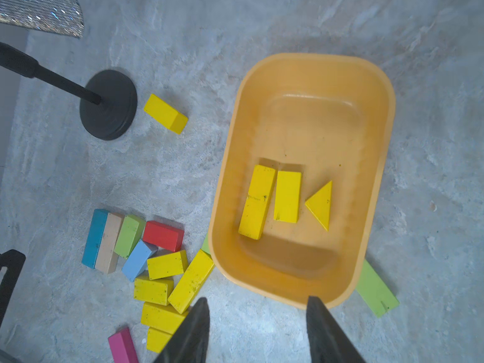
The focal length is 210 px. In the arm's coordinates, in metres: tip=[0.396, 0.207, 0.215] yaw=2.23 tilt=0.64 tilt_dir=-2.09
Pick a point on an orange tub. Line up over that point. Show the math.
Orange tub: pixel (311, 122)
Spot straight below the gripper: (298, 244)
Error right in the picture ≈ 0.020 m
Error up in the picture ≈ 0.150 m
Picture right, in the arm's axes = (cos(yaw), sin(yaw)) = (cos(2.23), sin(2.23)) = (-0.612, 0.790)
Picture up, in the arm's axes = (-sin(yaw), cos(yaw)) = (-0.790, -0.612)
Move = error right × picture right + error up × picture up = 0.020 × (-0.612, 0.790) + 0.150 × (-0.790, -0.612) = (-0.131, -0.076) m
Target = tip + move = (0.396, 0.207) + (-0.131, -0.076) = (0.265, 0.131) m
Length of the move = √((-0.131)² + (-0.076)²) = 0.151 m
Lined up before moving (within 0.02 m)? 0.151 ≥ 0.02, so no
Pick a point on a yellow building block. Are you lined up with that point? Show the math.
Yellow building block: pixel (158, 109)
Spot straight below the gripper: (298, 244)
Error right in the picture ≈ -0.206 m
Error up in the picture ≈ 0.182 m
Picture right, in the arm's axes = (cos(yaw), sin(yaw)) = (cos(2.23), sin(2.23)) = (-0.612, 0.790)
Picture up, in the arm's axes = (-sin(yaw), cos(yaw)) = (-0.790, -0.612)
Move = error right × picture right + error up × picture up = -0.206 × (-0.612, 0.790) + 0.182 × (-0.790, -0.612) = (-0.018, -0.274) m
Target = tip + move = (0.396, 0.207) + (-0.018, -0.274) = (0.378, -0.067) m
Length of the move = √((-0.018)² + (-0.274)²) = 0.275 m
Lined up (within 0.02 m)? 0.275 ≥ 0.02, so no
